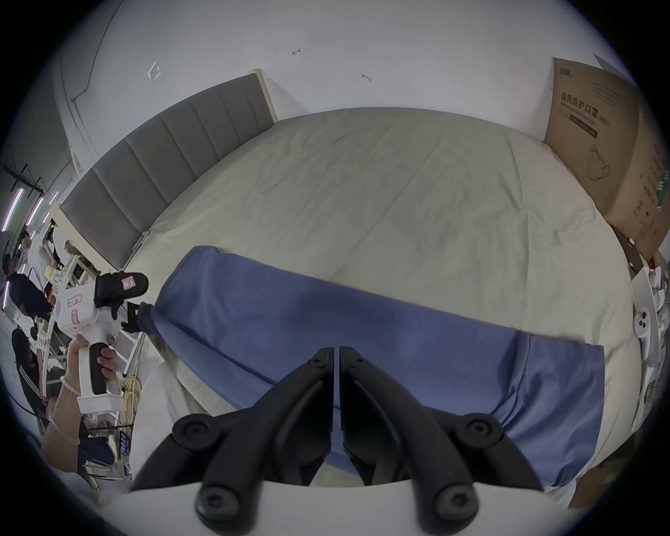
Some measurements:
[request] What is the distance between the camera and the spot at (343, 174)? Roughly is fine. Write numbers in words.
[reply] Fourteen inches
[request] depth of the spot at (342, 324)
Roughly is fine. Write numbers in words.
[reply] Eight inches
[request] Give the depth of the spot at (321, 355) relative to the camera. Roughly is fine. Write numbers in words.
[reply] Four inches
[request] Which is nearer to us in this shot, the spot at (209, 131) or the spot at (453, 131)?
[reply] The spot at (453, 131)
